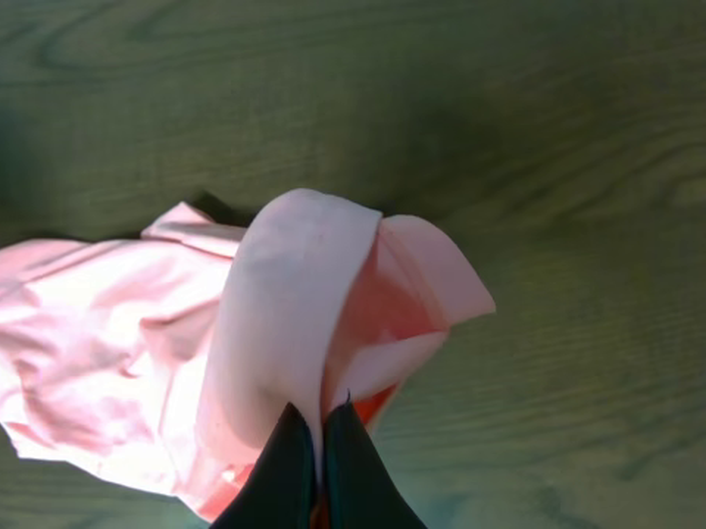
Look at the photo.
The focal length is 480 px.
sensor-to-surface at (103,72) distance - 43.3cm
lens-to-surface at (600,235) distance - 35.4cm
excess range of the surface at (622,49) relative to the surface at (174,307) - 5.0cm
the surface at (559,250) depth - 35.5cm
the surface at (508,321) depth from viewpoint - 34.9cm
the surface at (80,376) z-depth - 33.4cm
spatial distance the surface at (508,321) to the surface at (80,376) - 31.2cm
